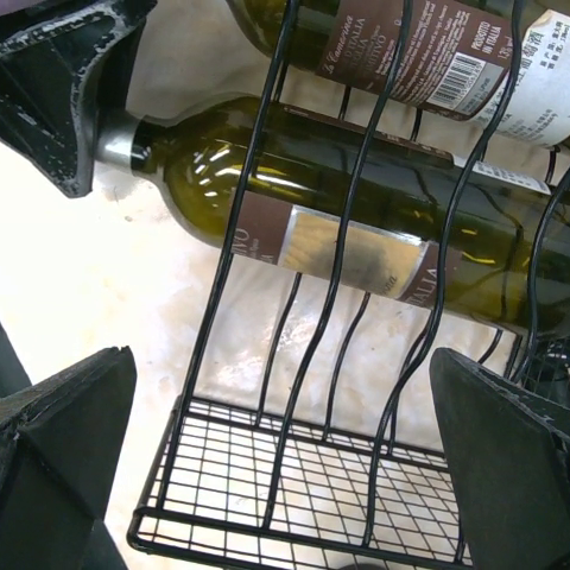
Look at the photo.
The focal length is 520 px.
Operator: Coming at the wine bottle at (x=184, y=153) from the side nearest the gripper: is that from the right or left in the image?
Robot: right
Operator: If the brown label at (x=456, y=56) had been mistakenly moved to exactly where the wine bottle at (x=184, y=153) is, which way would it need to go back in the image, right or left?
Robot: right
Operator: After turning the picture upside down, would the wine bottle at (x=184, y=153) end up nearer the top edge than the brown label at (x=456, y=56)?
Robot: yes
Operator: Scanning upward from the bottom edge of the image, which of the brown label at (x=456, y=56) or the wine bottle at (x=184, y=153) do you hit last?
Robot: the brown label
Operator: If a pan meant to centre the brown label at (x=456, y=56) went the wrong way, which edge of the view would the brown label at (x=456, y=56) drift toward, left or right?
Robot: right
